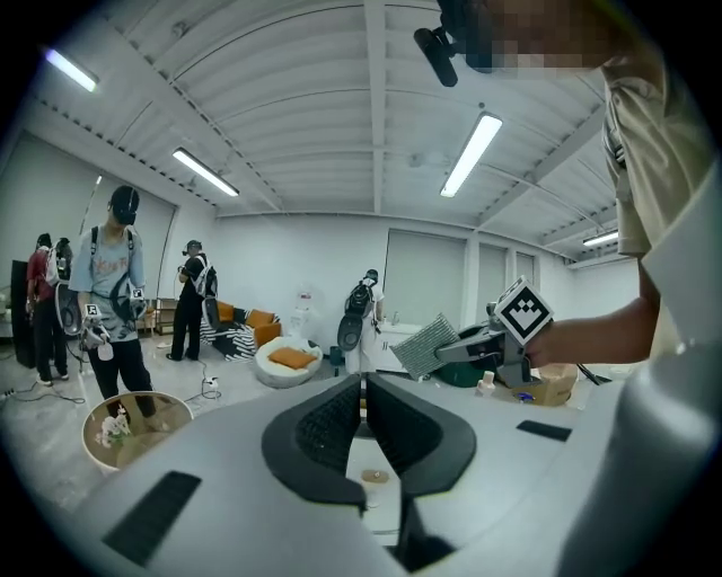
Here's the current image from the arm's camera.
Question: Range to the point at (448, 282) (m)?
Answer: Somewhere near 2.995 m.

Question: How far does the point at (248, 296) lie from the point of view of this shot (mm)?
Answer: Roughly 3094 mm.

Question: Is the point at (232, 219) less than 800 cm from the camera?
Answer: yes

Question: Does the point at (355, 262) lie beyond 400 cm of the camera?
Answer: no

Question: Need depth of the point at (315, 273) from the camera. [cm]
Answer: 303.8 cm.

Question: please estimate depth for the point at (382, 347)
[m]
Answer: Roughly 2.404 m.

